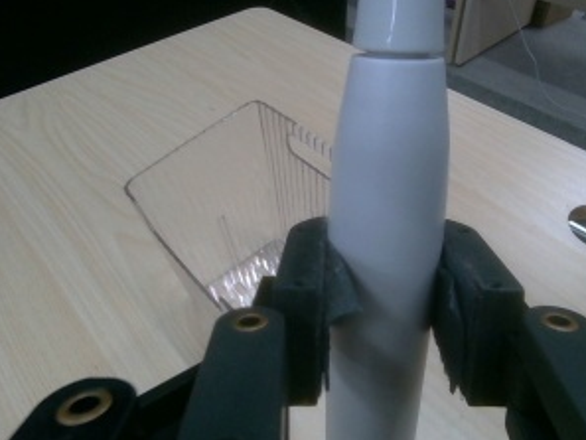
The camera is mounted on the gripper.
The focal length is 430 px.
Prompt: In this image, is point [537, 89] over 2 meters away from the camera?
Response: no

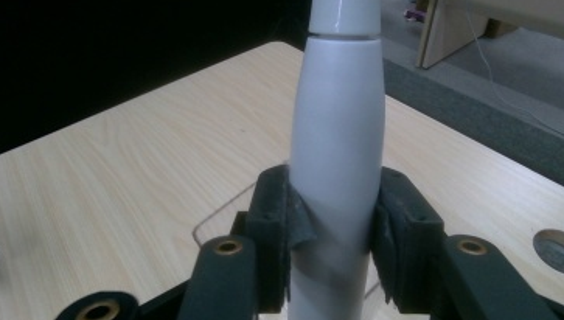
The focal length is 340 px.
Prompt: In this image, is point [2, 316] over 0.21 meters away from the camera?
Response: yes

